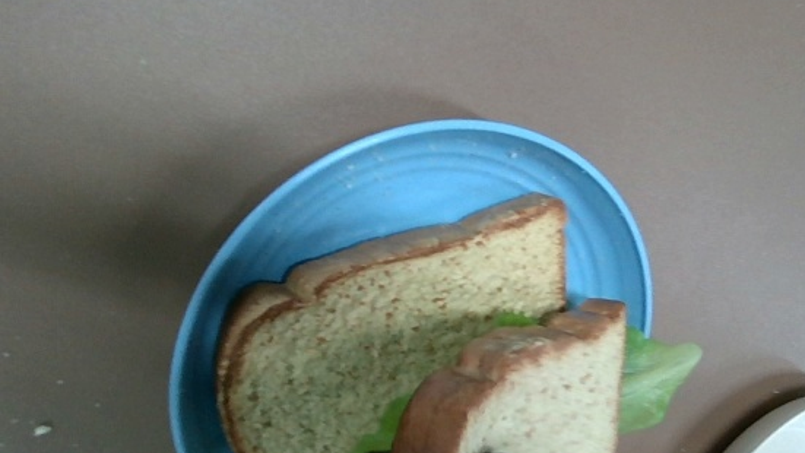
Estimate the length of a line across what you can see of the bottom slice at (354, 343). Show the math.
Real size: about 14.2 cm
Edges: (235, 450), (516, 199)
Size in pixels = sqrt((516 - 235)^2 + (450 - 199)^2) = 377 px
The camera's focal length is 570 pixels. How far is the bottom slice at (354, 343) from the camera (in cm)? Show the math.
Distance from the camera = focal length * real size / size in pixels = 570 * 14.2 / 377 = 21.5 cm
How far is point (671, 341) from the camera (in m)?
0.315
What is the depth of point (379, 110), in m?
0.204
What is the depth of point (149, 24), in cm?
16.7
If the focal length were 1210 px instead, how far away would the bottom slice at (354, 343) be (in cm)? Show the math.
Distance from the camera = focal length * real size / size in pixels = 1210 * 14.2 / 377 = 45.6 cm
